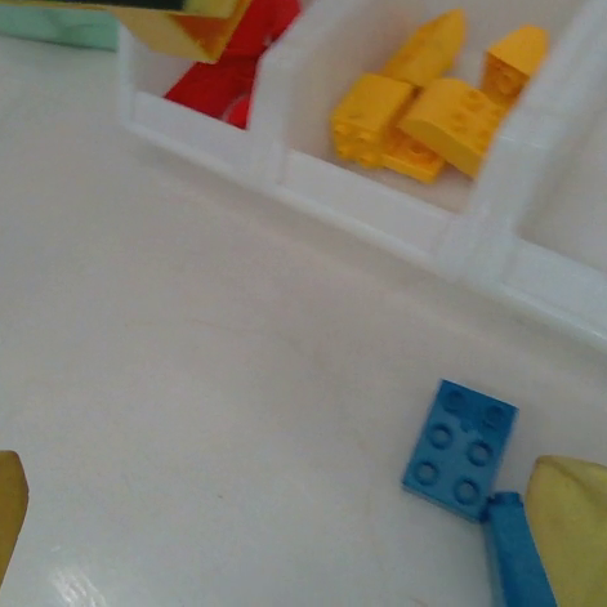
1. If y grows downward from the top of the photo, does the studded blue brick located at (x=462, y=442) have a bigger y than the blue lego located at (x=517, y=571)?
no
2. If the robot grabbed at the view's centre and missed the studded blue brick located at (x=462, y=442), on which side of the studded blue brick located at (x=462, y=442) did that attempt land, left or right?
left
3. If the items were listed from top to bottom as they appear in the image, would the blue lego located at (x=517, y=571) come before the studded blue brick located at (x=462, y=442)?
no
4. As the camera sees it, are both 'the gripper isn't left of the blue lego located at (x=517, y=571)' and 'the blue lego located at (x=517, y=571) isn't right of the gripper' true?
no
